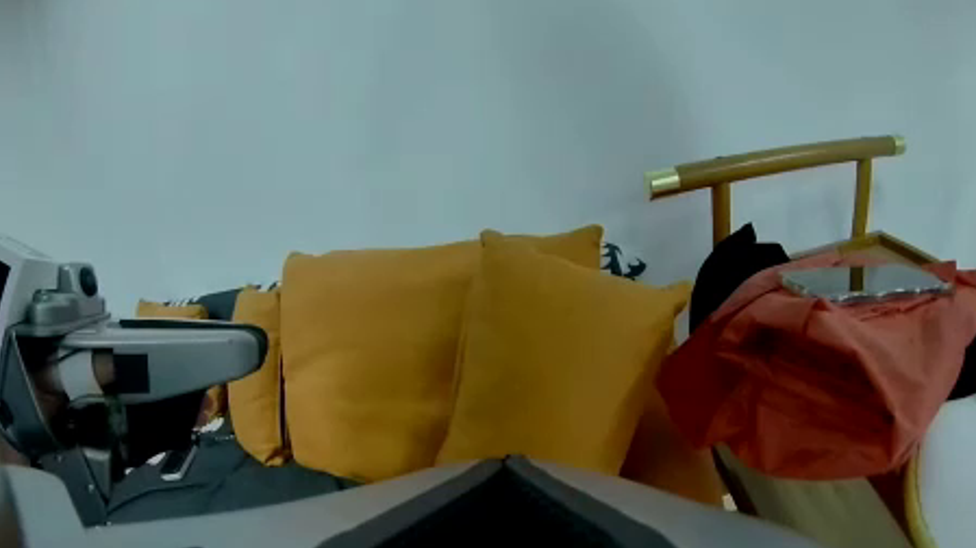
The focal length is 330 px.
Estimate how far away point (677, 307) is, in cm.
24.8
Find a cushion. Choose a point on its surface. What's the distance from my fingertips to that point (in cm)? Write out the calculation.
Where the fingertips would meet: at (486, 447), depth ≈ 10.7 cm
Cushion: at (564, 346), depth ≈ 24.6 cm
Forward = object depth − fingertip depth = 24.6 − 10.7 = 13.9 cm
Right of the fingertips ≈ 5.1 cm
Down from the fingertips ≈ -1.2 cm
Total distance = √(forward² + right² + down²) = √(13.9² + 5.1² + (-1.2)²) = 14.9 cm
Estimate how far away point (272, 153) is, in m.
0.49
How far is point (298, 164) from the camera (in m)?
0.49
